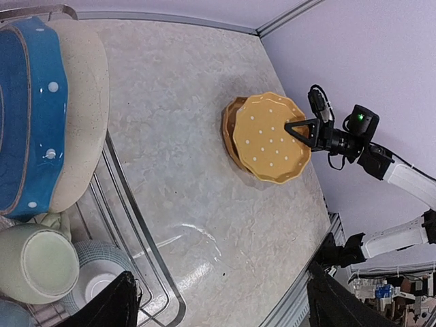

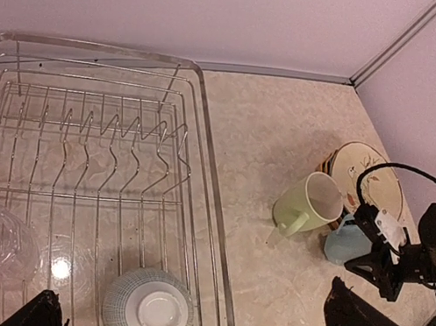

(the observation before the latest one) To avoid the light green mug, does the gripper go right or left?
right

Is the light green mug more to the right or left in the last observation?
right

